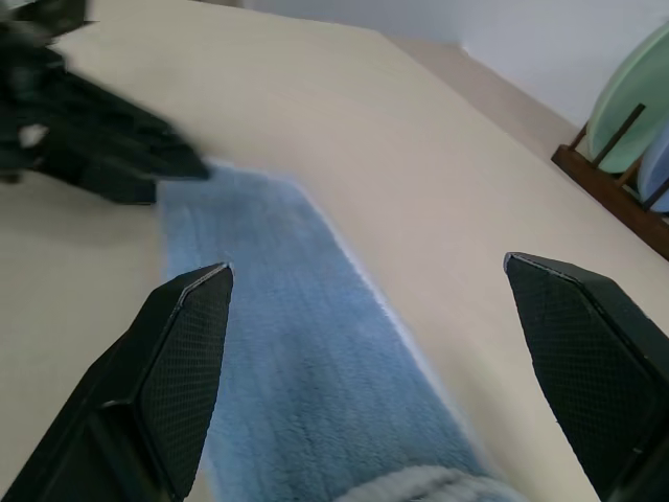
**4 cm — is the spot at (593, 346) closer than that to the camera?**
no

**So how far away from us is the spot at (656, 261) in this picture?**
The depth is 35.0 cm.

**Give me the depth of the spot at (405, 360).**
Somewhere near 19.5 cm.

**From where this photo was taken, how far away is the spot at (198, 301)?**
8.0 cm from the camera.

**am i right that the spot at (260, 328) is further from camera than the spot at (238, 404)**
yes

